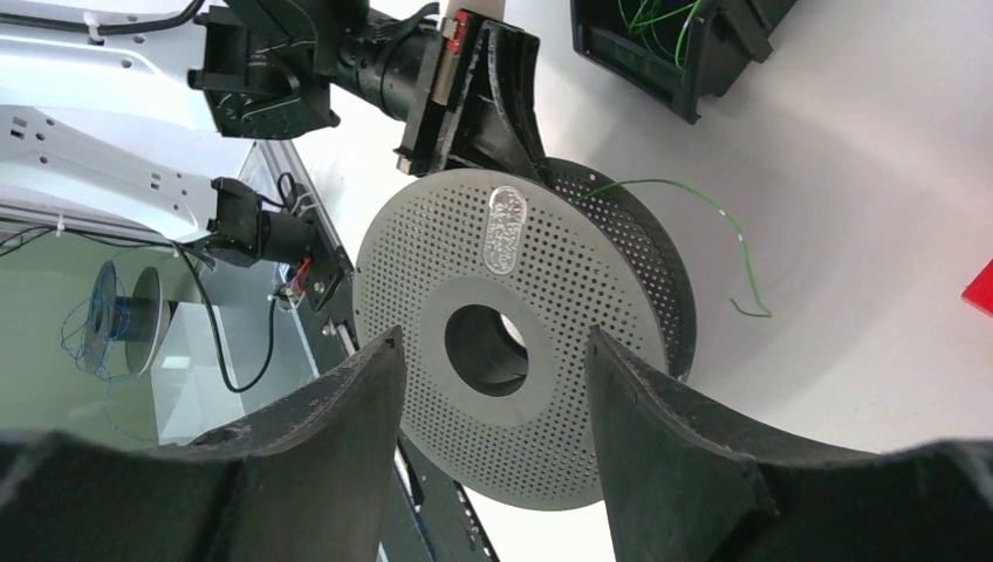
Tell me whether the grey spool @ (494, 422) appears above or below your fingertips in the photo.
The grey spool @ (494, 422) appears below the fingertips in the photo.
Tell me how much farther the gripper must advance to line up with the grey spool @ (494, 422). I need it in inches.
1.4 in along the approach axis.
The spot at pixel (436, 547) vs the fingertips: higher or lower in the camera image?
The spot at pixel (436, 547) is lower in the camera image.
